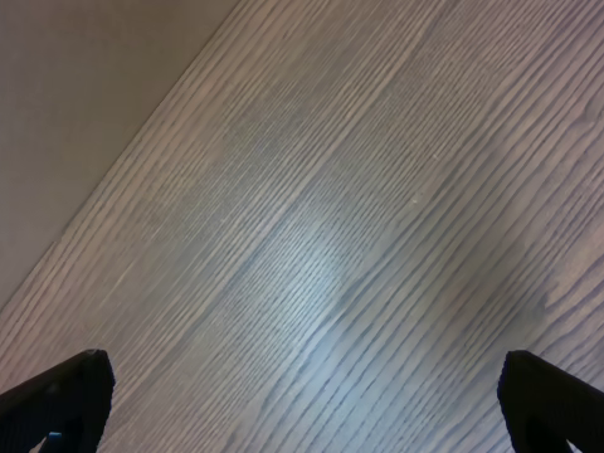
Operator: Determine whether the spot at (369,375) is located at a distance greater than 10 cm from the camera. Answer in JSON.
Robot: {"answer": true}
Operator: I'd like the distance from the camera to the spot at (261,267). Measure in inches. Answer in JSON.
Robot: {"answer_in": 14.1}
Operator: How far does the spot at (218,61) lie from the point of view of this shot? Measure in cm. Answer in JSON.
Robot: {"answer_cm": 38.8}
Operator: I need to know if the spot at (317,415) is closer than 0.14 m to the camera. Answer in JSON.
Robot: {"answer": false}
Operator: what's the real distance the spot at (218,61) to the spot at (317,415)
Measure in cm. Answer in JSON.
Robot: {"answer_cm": 33.1}
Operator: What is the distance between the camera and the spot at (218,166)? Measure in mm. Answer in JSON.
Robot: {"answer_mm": 376}
